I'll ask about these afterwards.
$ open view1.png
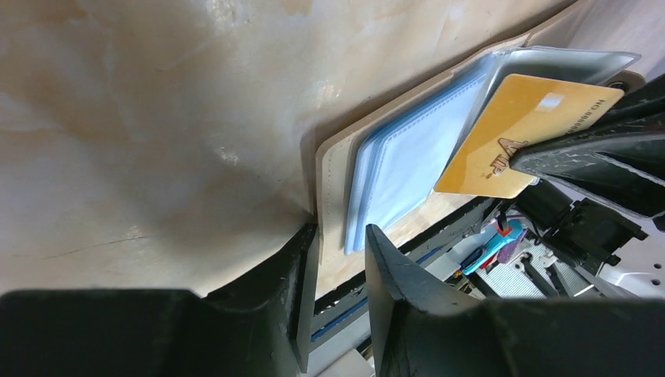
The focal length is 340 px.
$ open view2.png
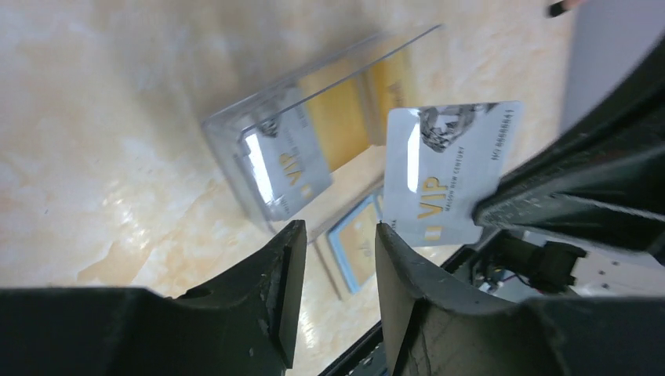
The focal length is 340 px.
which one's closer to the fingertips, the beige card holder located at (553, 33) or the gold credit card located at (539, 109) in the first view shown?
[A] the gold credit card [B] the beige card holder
A
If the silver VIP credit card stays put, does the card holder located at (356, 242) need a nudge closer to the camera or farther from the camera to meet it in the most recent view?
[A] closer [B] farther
A
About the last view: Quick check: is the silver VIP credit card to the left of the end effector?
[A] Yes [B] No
B
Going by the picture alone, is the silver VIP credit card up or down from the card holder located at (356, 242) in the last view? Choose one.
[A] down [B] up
B
